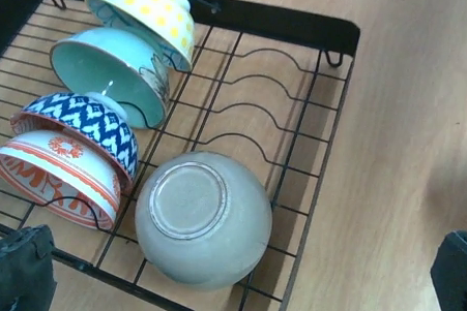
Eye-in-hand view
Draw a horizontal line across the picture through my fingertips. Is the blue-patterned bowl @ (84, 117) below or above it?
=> Above.
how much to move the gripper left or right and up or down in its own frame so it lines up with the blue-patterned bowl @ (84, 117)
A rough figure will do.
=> 125mm to the left; 70mm down.
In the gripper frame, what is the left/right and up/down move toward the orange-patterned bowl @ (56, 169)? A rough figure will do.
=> 138mm to the left; 96mm down.
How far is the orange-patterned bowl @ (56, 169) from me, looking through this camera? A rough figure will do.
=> 294mm.
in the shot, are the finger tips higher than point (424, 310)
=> Yes.
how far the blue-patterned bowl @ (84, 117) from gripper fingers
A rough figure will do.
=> 250mm.
